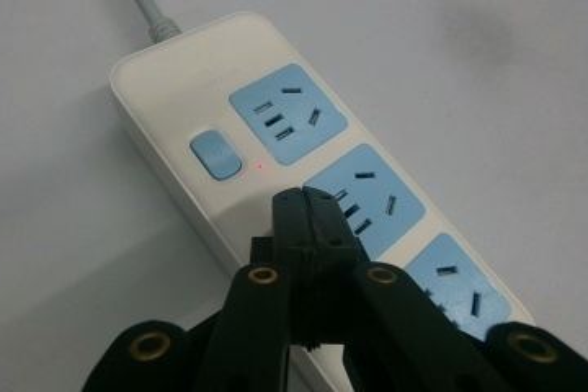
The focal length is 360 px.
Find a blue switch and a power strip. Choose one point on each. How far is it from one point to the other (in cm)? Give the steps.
Blue switch: at (221, 160), depth ≈ 11.9 cm
Power strip: at (245, 131), depth ≈ 12.4 cm
Difference across the image ≈ 1.3 cm
Depth difference = 12.4 − 11.9 = 0.5 cm
Straight-line distance = √(difference across the image² + depth difference²) = √(1.3² + 0.5²) = 1.4 cm
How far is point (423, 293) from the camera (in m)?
0.067
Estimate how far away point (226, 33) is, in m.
0.138
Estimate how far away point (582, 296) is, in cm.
16.0
